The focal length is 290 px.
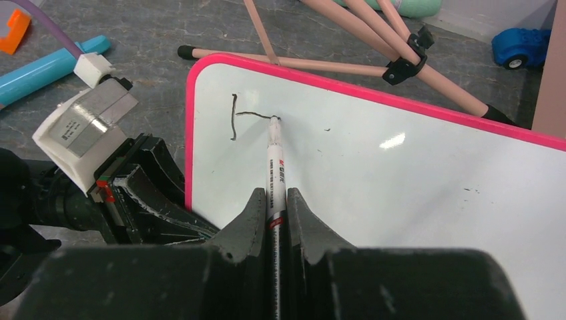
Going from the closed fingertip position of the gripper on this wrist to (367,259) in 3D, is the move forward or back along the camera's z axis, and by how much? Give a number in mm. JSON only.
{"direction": "back", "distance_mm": 118}

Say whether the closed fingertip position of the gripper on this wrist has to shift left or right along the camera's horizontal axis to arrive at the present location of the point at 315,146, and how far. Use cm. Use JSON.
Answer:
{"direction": "right", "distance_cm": 2.4}

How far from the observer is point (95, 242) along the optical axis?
366mm

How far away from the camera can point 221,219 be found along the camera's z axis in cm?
25.2

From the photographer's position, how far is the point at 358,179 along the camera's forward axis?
20.5 centimetres

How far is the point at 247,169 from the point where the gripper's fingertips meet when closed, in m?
0.074

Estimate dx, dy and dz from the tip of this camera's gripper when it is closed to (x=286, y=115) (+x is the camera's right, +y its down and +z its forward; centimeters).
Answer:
(0.4, -4.7, 4.0)

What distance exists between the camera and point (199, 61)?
182 mm

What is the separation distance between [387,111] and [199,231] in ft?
0.577

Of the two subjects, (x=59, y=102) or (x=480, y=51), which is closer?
(x=59, y=102)

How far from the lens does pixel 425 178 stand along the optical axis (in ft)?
0.634

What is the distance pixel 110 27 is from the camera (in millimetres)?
461

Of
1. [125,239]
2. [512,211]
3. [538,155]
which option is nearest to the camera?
[538,155]

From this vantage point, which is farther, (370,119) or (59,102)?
(59,102)

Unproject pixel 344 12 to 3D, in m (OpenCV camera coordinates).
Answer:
(0.066, -0.158, 0.304)

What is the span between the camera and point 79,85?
0.430 m

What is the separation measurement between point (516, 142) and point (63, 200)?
0.321m

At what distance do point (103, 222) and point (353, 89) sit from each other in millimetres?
205

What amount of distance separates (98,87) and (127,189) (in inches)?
2.76

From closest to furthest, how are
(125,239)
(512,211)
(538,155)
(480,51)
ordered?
(538,155)
(512,211)
(125,239)
(480,51)

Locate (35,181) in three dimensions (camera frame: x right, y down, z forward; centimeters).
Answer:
(-19.6, 1.6, 22.7)

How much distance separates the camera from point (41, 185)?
0.742ft

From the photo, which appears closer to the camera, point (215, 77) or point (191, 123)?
point (215, 77)

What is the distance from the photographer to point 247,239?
0.080 m

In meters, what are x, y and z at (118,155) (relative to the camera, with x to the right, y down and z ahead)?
(-0.129, -0.004, 0.226)

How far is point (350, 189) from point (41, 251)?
0.878 feet

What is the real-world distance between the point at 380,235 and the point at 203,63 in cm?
18.1
